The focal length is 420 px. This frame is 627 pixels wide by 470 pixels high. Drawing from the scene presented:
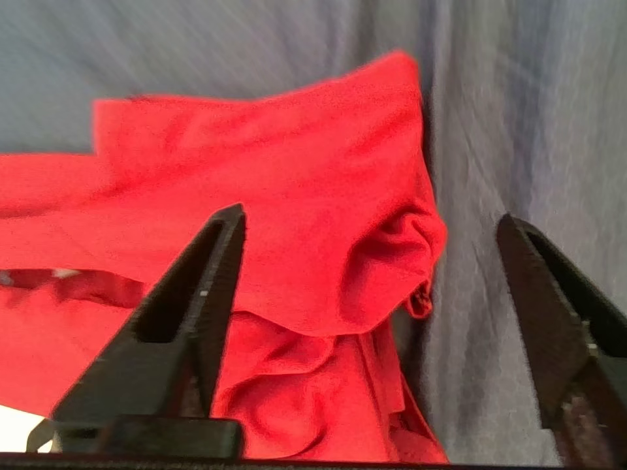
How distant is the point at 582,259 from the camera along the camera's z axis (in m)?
0.162

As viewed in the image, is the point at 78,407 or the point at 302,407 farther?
the point at 302,407

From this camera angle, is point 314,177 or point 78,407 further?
point 314,177

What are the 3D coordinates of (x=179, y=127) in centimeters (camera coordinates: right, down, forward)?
(-6.5, -5.2, 20.7)

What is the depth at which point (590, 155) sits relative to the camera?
0.163m

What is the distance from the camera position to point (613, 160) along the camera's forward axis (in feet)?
0.546

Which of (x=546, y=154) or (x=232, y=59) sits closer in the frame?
(x=546, y=154)

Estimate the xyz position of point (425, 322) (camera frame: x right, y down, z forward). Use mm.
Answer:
(51, 40, 190)

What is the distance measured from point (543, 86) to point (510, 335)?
106 mm

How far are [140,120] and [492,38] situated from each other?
170mm

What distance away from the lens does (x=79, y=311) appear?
8.78 inches

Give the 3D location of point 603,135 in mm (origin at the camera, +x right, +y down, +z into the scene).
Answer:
(118, -41, 164)

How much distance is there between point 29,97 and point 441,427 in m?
0.285

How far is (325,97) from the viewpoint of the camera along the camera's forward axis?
0.194m

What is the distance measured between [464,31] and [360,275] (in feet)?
0.395

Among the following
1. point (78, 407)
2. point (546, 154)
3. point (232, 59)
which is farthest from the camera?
point (232, 59)

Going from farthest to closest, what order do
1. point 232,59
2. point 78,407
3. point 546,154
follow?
point 232,59 > point 546,154 > point 78,407

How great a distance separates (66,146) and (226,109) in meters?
0.104

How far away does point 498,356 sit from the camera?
0.176 m

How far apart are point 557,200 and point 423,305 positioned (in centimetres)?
7.1

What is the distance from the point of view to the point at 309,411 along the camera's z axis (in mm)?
181

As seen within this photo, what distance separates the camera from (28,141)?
25.0 centimetres

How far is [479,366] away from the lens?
18.0 centimetres
